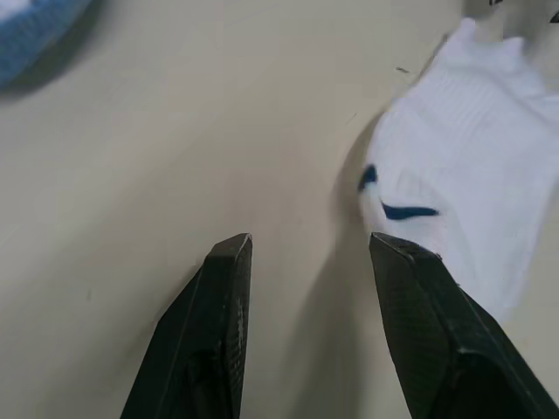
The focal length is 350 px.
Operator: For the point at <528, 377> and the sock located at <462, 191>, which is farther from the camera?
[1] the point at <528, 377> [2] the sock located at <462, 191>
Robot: 2
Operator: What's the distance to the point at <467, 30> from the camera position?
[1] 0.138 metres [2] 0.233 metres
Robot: 2
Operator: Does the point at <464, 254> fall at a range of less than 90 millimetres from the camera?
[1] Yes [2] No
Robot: 2
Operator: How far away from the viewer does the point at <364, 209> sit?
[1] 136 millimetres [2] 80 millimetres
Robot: 1
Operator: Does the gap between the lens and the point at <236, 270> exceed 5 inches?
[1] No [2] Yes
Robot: 1
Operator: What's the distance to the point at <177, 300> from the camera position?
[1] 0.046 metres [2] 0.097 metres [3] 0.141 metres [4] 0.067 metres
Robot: 4
